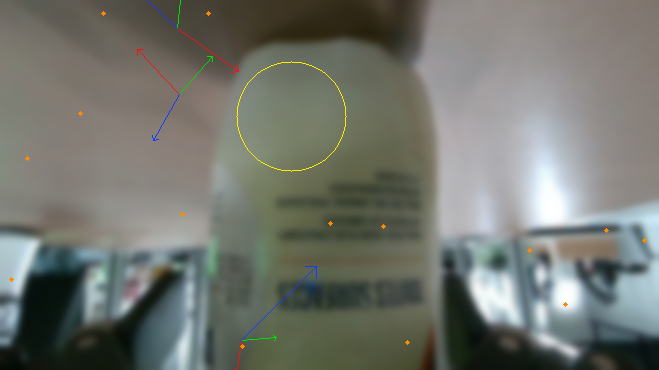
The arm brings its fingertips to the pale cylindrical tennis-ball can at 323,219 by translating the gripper 7 millimetres right, 45 millimetres up and 51 millimetres back.
